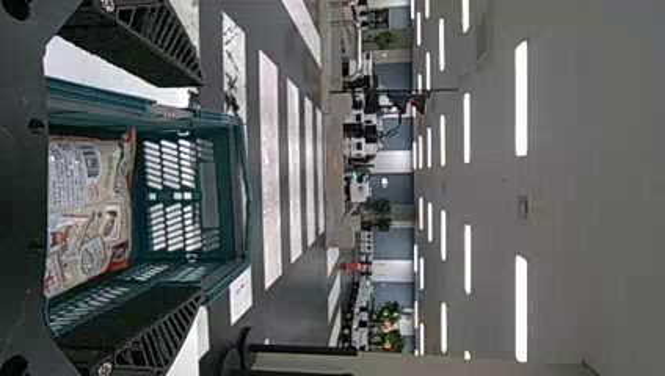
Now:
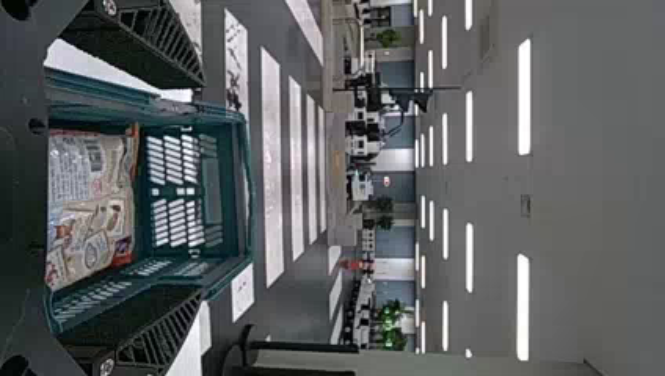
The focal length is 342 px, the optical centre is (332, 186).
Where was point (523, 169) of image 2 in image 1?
[520, 170]
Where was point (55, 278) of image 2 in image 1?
[51, 284]
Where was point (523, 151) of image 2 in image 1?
[520, 152]
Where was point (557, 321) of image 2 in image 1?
[555, 323]
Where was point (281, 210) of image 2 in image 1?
[279, 213]
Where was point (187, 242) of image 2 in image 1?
[184, 246]
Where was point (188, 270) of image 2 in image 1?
[186, 274]
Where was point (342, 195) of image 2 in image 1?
[340, 197]
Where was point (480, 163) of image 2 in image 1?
[478, 164]
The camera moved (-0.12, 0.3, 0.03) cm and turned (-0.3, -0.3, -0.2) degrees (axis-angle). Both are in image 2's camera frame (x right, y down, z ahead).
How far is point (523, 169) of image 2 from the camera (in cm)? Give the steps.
Match in image 1: (520, 170)
Lens distortion: small
Without the rotation = (520, 170) rotated by (0.3, 0.3, 0.2) degrees = (522, 169)
Shift in x = 522 - 523 = -1 px, too small to triangulate
Depth ≈ 388.7 cm
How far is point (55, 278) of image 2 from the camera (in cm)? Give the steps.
Match in image 1: (51, 284)
Lens distortion: small
Without the rotation = (51, 284) rotated by (0.3, 0.3, 0.2) degrees = (54, 281)
Shift in y = 281 - 278 = 3 px, too small to triangulate
Depth ≈ 30.0 cm
